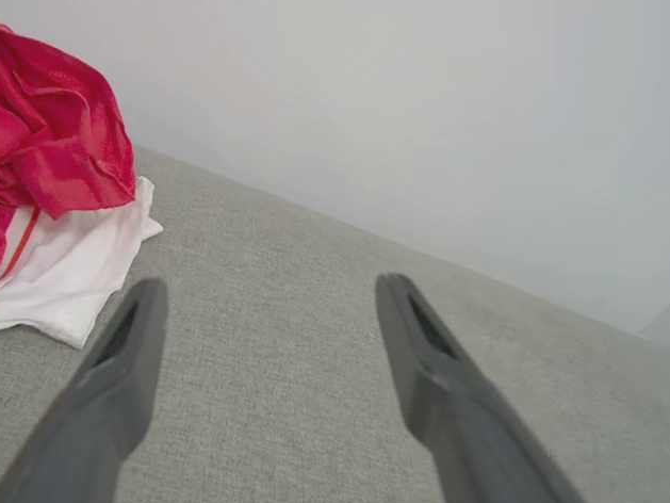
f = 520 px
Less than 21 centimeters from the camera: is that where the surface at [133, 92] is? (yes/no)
no
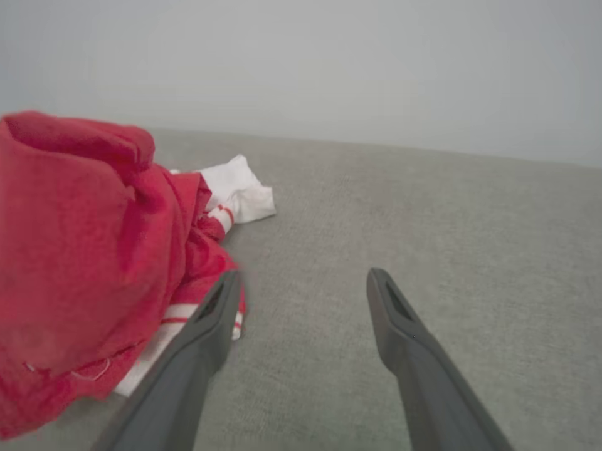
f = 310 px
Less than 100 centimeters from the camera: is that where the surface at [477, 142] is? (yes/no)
yes
